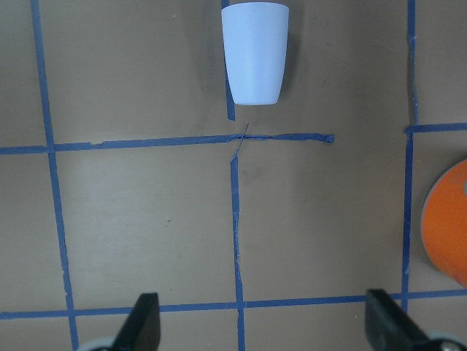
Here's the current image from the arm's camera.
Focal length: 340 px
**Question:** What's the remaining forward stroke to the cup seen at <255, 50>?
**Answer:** 241 millimeters

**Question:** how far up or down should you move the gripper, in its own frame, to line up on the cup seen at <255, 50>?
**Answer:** up by 175 millimeters

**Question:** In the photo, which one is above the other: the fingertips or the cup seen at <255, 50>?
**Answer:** the cup seen at <255, 50>

